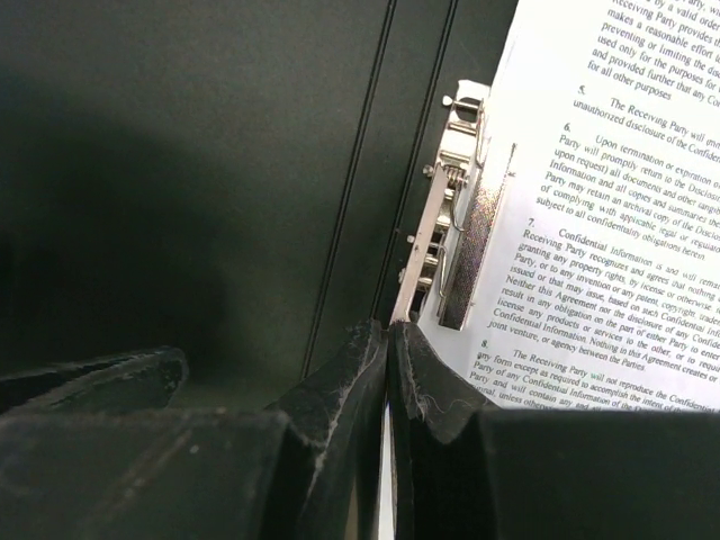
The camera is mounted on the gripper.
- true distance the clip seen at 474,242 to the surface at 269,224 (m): 0.07
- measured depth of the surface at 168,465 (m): 0.03
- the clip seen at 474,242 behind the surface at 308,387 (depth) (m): 0.08
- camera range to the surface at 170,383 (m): 0.14
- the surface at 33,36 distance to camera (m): 0.16
